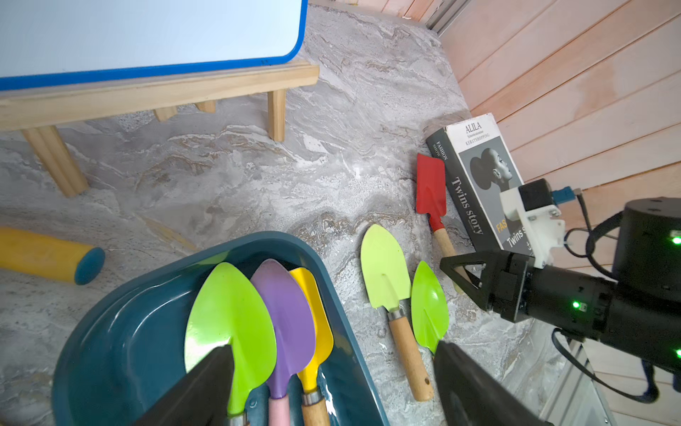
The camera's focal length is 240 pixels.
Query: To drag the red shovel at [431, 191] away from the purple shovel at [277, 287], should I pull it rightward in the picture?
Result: yes
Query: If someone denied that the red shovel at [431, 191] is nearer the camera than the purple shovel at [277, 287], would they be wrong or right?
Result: right
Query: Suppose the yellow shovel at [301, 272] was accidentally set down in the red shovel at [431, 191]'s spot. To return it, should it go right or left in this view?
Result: left
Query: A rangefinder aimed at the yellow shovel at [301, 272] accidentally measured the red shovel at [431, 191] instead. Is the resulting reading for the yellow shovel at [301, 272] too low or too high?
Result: too high
